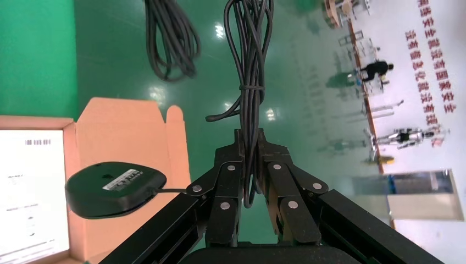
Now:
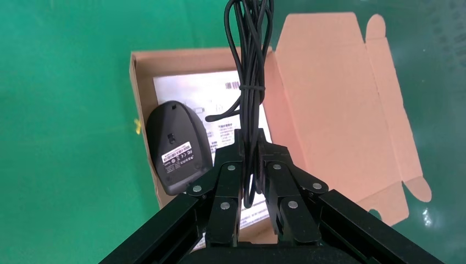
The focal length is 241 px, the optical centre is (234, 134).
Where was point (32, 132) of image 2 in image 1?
out of view
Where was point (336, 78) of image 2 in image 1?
[131, 146]
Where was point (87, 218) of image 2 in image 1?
out of view
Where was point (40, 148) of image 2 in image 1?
out of view
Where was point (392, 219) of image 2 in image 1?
hidden
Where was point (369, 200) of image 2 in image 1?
hidden
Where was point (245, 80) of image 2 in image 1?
on the gripper
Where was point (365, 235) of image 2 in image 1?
on the gripper
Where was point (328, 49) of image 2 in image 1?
[128, 125]
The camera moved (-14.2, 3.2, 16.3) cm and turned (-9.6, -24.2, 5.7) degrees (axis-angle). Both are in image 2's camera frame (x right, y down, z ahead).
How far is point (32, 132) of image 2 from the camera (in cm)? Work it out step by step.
In image 1: out of view, so can't triangulate
Depth by eye ~ 23.1 cm
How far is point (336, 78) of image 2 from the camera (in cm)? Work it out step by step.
In image 1: (131, 146)
Lens distortion: small
With the camera's turn undone = (131, 146) rotated by (9.6, 24.2, -5.7) degrees = (238, 110)
Parallax in x = 238 - 336 = -98 px
Pixels from centre = 238 - 234 = 4 px
Depth = (focal length * move right - pixels from centre * move ahead) / parallax = (241 * (-14.2) - 4 * 16.3) / (-98) = (-3422.2 - 65.2) / (-98) = -3487.4 / (-98) = 35.6 cm
